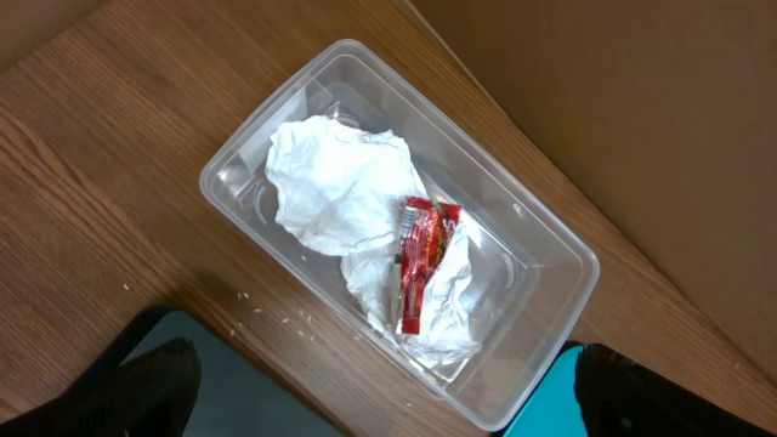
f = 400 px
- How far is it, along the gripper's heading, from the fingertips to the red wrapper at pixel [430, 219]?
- 29.0 centimeters
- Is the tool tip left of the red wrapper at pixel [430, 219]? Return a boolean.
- true
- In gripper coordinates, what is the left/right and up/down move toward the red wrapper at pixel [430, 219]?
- right: 4.1 centimeters / down: 10.4 centimeters
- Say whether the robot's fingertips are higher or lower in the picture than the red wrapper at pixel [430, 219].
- lower
